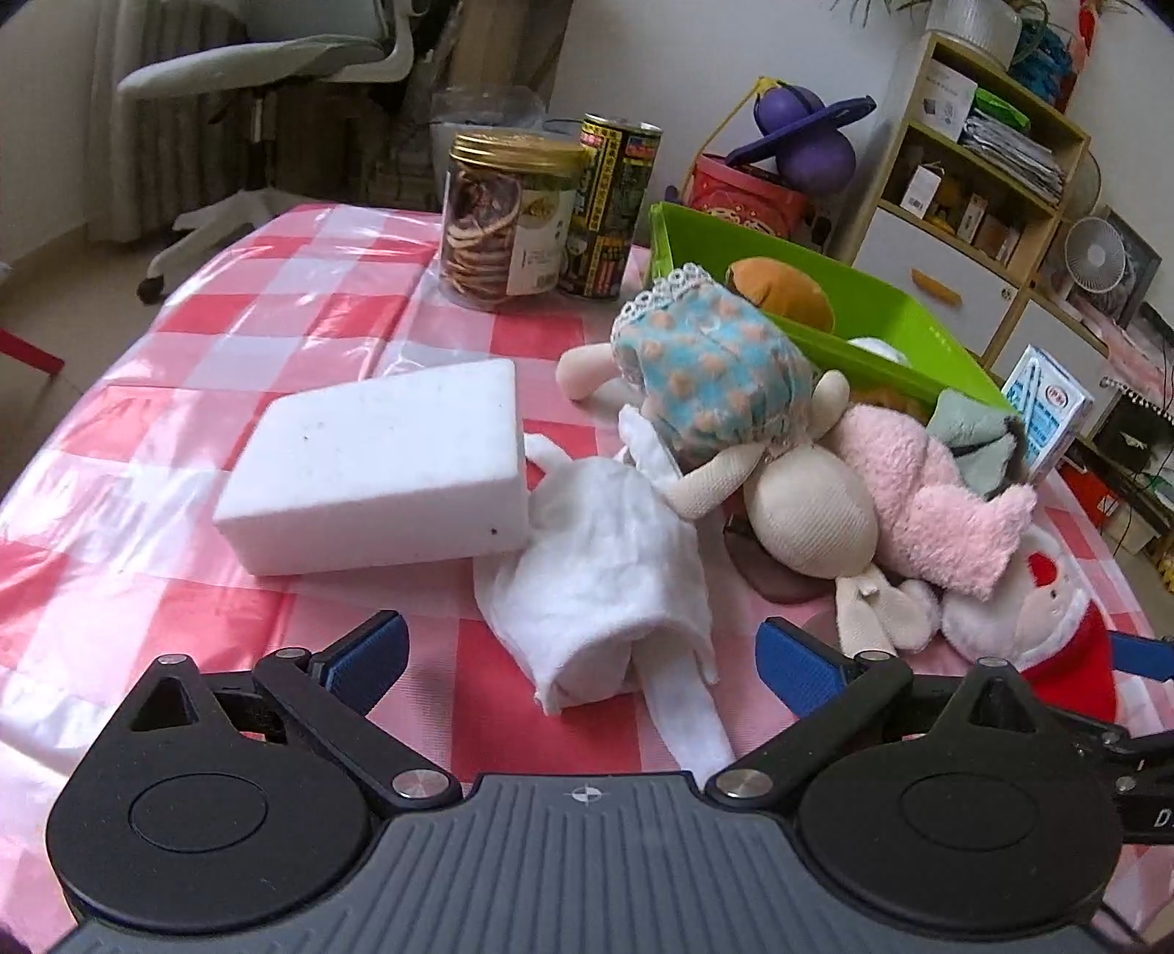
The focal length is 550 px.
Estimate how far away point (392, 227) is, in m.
0.41
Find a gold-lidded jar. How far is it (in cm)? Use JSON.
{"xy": [511, 187], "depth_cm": 27.6}
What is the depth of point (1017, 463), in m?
0.22
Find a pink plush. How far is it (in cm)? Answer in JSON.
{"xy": [939, 534], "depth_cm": 18.4}
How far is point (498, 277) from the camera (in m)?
0.31
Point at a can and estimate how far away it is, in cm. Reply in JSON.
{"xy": [621, 147], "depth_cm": 29.4}
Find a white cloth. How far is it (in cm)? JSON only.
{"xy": [605, 594], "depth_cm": 14.5}
